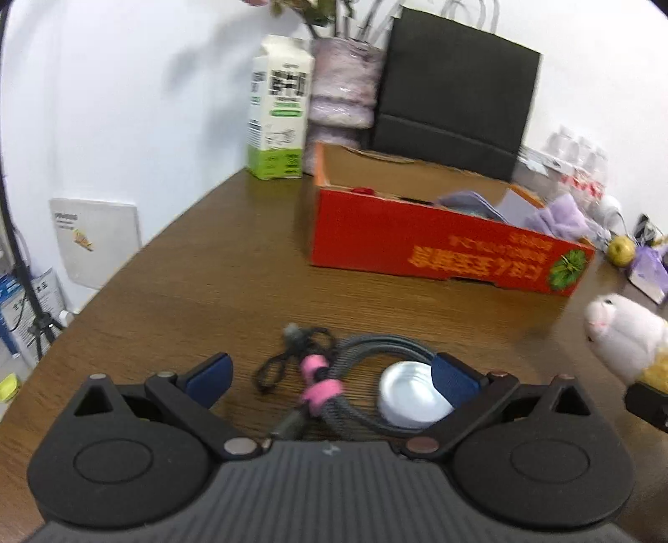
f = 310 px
[request] Tell me how far into the scene the surface at <222, 402> sits, measured from the camera.
[reply] Looks like 149 millimetres.
[request] How far does the surface at <294, 47> lie from the point of view of this shot?
[reply] Close to 378 millimetres.
[request] What's the camera depth reading for the surface at <203, 321>?
[reply] 196 millimetres from the camera.
[request] I need to know: is the surface at <468, 463> nearer the camera than the surface at <506, 259> is?
[reply] yes
[request] Compared to the surface at <259, 166>, how much farther from the lens is the surface at <64, 292>?
[reply] Something like 452 millimetres.
